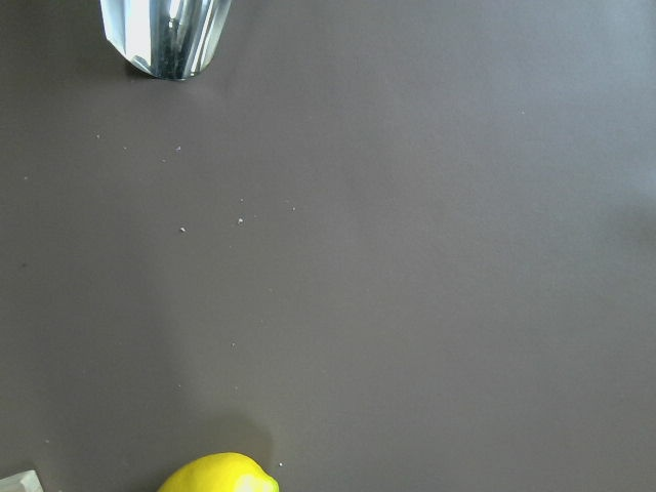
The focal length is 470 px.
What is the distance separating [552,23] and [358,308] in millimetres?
255

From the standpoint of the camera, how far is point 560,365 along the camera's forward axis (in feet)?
1.185

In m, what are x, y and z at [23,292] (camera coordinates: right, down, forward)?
(-0.205, 0.032, 0.316)

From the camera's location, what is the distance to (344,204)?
0.337 meters

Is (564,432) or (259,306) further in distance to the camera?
(564,432)

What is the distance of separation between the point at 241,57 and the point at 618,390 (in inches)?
14.81

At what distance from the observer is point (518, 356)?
14.05 inches

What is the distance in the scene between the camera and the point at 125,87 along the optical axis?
318 mm

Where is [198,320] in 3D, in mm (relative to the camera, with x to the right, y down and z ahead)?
(-91, 53, 330)

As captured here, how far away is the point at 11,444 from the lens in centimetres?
31.9

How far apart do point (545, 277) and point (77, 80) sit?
35.9 centimetres

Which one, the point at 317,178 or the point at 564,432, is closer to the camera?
the point at 317,178

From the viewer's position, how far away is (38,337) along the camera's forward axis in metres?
0.319

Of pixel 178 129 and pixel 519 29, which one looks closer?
pixel 178 129

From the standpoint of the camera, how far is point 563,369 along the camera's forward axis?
36.1cm

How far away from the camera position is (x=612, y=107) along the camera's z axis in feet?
1.172

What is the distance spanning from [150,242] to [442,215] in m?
0.207

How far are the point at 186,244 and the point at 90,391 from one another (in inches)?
4.70

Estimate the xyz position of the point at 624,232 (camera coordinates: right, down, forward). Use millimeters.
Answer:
(226, -9, 362)

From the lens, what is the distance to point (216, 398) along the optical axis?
0.334 meters

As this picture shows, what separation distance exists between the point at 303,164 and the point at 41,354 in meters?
0.220
